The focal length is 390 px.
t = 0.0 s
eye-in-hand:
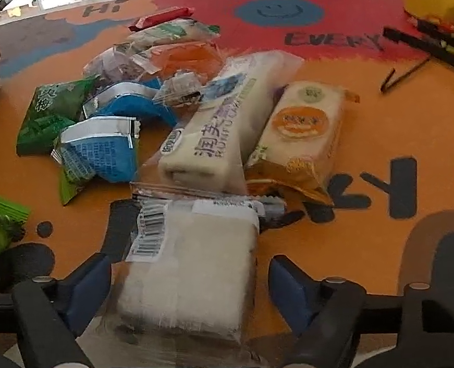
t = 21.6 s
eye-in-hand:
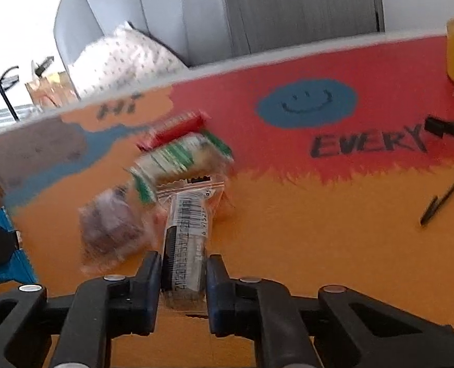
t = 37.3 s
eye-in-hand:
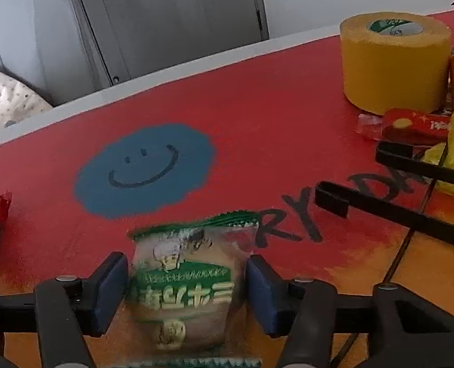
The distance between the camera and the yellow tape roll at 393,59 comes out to twenty-two centimetres.
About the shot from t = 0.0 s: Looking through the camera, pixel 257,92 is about twenty-two centimetres away.
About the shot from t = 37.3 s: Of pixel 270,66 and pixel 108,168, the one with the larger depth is pixel 270,66.
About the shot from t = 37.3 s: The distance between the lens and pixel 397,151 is twenty centimetres.
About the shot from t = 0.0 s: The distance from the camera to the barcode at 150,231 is fourteen centimetres.
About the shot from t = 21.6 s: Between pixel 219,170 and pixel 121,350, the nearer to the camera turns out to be pixel 121,350.
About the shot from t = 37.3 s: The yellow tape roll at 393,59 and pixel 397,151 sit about six centimetres from each other.
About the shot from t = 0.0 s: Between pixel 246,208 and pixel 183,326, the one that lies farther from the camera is pixel 246,208.
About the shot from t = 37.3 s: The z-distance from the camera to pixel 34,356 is sixteen centimetres.
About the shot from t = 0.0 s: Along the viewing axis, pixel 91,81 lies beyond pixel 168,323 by thirteen centimetres.
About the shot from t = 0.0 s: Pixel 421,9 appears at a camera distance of thirty-six centimetres.
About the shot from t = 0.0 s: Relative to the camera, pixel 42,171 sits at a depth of twenty-three centimetres.
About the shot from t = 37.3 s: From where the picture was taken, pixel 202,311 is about twelve centimetres away.
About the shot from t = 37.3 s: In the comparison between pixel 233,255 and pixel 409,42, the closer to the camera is pixel 233,255.
